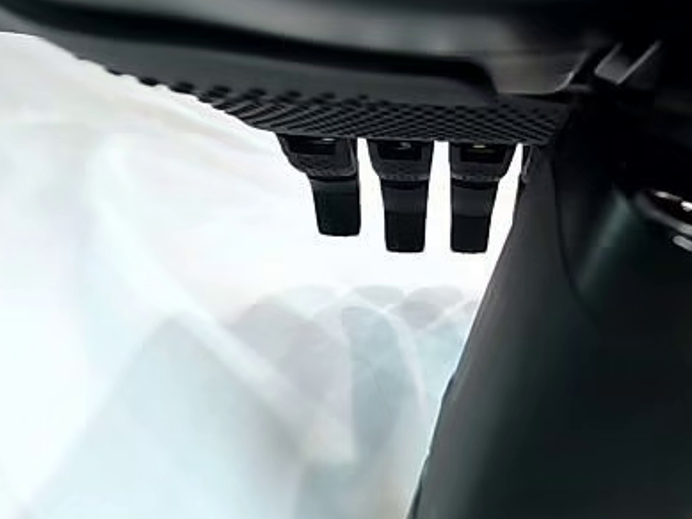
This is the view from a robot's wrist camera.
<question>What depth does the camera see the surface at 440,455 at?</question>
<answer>The surface at 440,455 is at a depth of 8.6 cm.</answer>
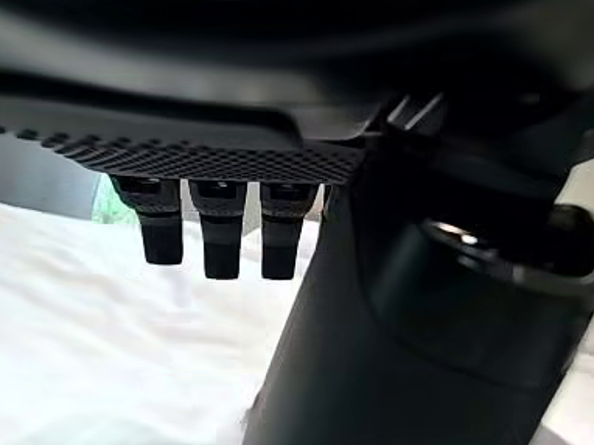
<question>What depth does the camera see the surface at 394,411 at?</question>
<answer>The surface at 394,411 is at a depth of 6.3 cm.</answer>
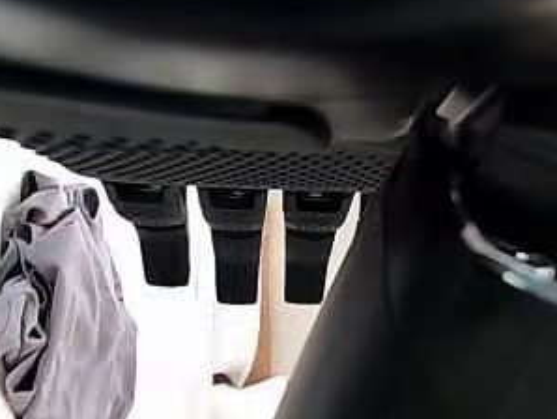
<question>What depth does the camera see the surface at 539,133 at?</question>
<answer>The surface at 539,133 is at a depth of 6.3 cm.</answer>
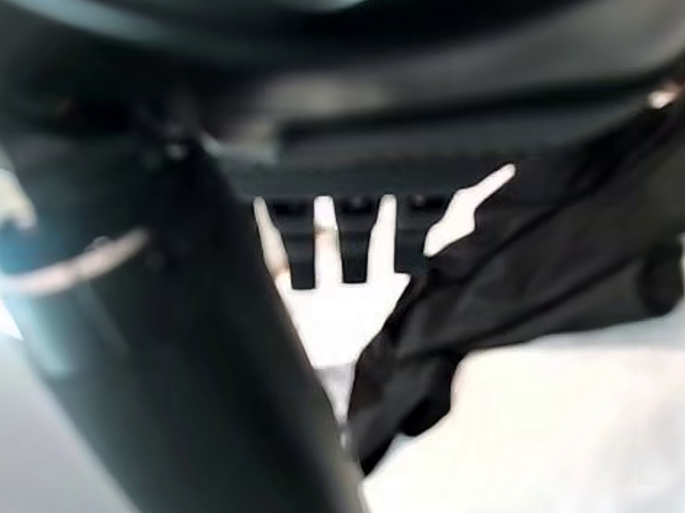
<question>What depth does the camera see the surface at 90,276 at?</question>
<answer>The surface at 90,276 is at a depth of 5.2 cm.</answer>
